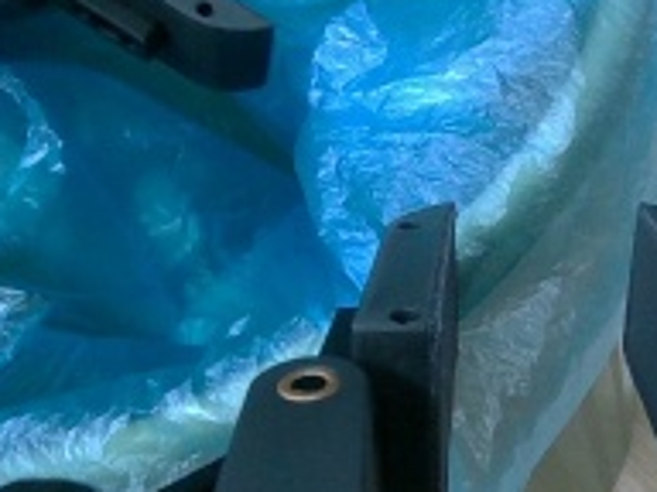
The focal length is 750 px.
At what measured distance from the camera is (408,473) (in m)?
0.075

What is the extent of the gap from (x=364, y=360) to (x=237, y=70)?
0.297ft

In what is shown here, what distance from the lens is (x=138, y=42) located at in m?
0.149

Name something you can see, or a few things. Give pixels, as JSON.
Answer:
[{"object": "bag-covered wall", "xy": [94, 237]}]

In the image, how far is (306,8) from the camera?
218mm

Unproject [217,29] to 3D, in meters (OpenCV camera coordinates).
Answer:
(-0.019, -0.039, 0.140)

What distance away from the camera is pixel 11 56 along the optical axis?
234 millimetres

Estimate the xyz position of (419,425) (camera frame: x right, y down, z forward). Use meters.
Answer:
(0.009, 0.018, 0.074)

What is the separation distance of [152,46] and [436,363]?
102 mm

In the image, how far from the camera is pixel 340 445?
6.1 cm

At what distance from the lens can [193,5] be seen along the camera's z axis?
0.462ft

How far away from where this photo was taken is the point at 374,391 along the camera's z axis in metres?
0.074

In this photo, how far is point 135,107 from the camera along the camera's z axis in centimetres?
24.9
